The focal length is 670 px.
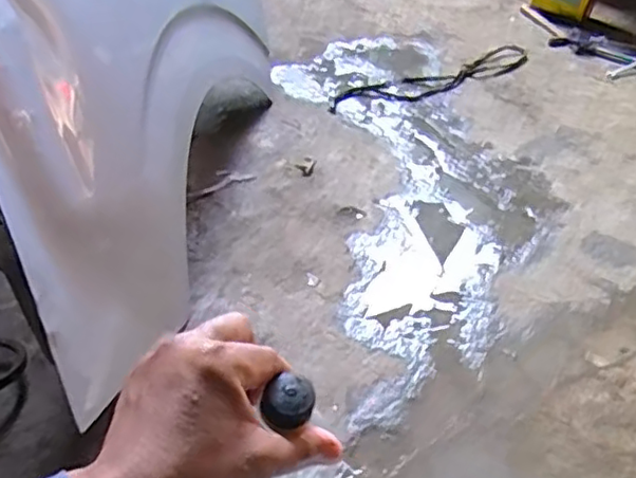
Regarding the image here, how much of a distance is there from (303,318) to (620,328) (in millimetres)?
514

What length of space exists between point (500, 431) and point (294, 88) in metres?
1.014

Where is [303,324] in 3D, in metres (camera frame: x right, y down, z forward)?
(-0.023, 0.137, 1.071)

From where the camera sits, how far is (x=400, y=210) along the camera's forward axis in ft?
4.251

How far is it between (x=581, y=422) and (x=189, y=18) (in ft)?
3.157

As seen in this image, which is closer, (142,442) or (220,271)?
(142,442)

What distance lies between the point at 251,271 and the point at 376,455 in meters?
0.401

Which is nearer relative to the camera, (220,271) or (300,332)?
(300,332)

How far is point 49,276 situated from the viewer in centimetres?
80.6

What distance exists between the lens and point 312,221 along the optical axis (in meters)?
1.274

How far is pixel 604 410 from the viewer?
961mm

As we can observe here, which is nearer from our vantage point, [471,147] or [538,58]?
[471,147]

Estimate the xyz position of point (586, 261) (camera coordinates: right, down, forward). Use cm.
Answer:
(48.5, 4.1, 120.3)

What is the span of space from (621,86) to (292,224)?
104.0 cm

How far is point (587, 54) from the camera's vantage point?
1.894 m

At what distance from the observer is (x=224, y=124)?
1.529m

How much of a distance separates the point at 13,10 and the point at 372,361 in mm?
677

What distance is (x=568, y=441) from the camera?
0.923m

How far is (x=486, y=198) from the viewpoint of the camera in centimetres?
134.7

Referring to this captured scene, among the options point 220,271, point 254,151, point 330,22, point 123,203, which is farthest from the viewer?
point 330,22

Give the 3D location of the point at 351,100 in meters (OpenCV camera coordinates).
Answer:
(0.081, -0.338, 1.631)

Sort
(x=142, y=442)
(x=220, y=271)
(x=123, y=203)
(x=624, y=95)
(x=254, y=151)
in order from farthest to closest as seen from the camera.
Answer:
(x=624, y=95) → (x=254, y=151) → (x=220, y=271) → (x=123, y=203) → (x=142, y=442)

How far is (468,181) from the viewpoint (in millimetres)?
1387
